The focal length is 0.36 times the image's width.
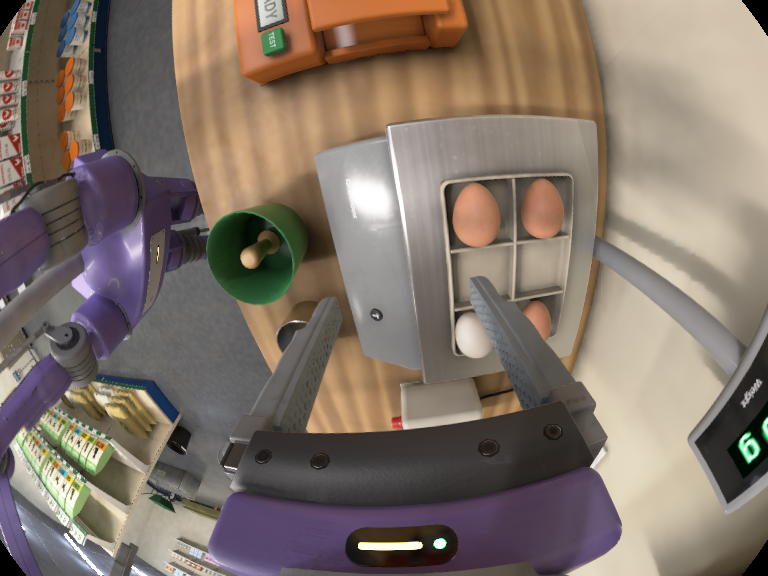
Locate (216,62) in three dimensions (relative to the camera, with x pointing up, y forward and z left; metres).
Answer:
(0.318, 0.246, 0.236)

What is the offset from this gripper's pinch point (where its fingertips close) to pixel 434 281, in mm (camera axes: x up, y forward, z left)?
(14, 119, -41)

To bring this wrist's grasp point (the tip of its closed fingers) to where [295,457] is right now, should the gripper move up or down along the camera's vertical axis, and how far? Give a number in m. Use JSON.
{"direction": "down", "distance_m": 0.032}

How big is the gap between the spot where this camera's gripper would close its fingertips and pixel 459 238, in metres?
0.101

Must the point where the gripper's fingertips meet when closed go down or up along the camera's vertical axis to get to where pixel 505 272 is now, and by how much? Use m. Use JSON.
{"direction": "up", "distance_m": 0.024}

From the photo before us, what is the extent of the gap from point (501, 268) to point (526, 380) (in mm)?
215

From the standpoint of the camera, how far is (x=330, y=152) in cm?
27.3

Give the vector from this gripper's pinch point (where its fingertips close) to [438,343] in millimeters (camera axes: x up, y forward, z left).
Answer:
(-60, 157, -53)

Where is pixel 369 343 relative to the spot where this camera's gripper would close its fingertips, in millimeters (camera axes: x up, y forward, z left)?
(-74, 229, 33)

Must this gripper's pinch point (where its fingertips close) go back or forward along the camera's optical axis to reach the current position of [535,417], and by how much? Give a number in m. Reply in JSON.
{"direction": "back", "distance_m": 0.116}

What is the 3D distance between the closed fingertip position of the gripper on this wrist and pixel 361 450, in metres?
0.118

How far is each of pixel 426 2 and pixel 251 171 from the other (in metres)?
0.301

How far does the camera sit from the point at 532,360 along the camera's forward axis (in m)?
0.083

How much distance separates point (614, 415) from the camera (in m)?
0.340

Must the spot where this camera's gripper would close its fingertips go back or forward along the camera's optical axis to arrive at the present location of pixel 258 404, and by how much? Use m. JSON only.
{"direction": "back", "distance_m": 0.082}

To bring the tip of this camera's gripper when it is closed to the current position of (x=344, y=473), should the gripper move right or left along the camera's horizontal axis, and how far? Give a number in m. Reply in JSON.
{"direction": "left", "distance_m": 0.021}

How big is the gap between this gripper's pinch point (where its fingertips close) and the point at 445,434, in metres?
0.116

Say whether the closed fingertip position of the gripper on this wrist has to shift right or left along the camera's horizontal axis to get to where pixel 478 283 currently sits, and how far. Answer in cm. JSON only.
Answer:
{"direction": "right", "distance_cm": 4.1}

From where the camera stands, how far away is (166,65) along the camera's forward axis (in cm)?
79.7

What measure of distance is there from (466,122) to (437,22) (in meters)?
0.124
